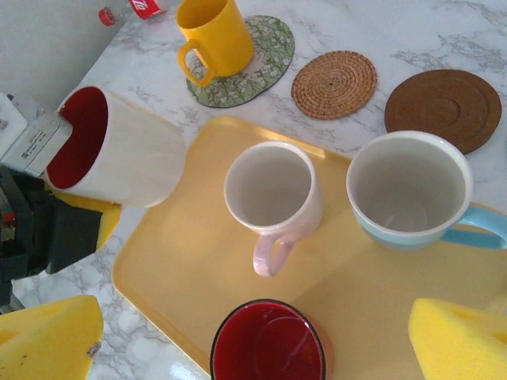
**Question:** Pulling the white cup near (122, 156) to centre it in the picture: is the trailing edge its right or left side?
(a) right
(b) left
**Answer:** (b) left

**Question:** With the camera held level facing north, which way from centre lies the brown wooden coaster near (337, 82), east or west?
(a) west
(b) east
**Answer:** (b) east

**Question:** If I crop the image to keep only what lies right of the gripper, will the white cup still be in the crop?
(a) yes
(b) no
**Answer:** (b) no

